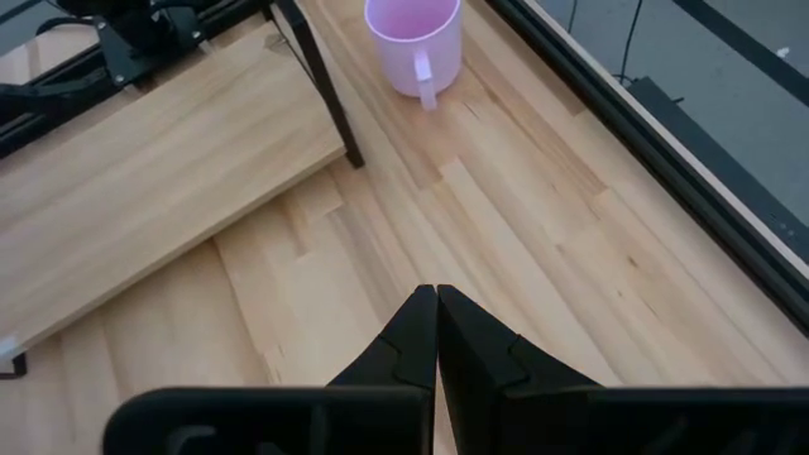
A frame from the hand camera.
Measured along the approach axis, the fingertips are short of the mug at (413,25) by 35.1 centimetres.
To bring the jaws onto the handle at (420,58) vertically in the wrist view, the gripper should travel 7.1 centimetres up.
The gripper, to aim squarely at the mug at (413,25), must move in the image up.
